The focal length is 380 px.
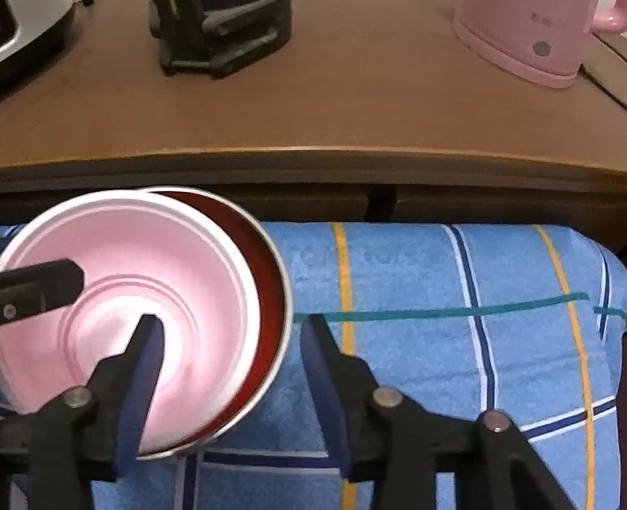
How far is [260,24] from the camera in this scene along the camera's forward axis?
9.50 inches

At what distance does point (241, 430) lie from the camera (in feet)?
0.58

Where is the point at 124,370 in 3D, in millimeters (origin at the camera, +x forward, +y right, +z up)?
(83, -45, -30)

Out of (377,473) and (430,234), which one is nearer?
(377,473)

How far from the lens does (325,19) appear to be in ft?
0.99

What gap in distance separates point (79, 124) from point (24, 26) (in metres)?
0.14

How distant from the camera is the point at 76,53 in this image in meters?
0.27

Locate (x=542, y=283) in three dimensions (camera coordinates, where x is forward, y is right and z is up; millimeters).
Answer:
(227, 160, -22)

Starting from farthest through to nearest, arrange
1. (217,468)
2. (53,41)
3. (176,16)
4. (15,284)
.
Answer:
(53,41), (176,16), (217,468), (15,284)

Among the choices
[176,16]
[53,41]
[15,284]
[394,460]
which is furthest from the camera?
[53,41]

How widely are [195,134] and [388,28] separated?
21.2 centimetres

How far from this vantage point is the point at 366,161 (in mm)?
223

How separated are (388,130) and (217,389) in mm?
178

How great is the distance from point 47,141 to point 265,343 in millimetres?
211

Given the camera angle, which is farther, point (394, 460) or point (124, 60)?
point (124, 60)

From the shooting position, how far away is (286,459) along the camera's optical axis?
0.17m

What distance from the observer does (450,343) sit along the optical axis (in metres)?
0.20

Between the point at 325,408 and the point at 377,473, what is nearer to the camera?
the point at 377,473

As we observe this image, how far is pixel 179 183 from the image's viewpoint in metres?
0.22

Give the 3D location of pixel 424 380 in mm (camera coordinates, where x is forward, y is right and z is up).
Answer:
(194, 62, -67)

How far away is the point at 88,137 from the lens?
21.1cm

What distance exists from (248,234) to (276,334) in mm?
46

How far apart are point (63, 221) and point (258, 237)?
8.5 cm
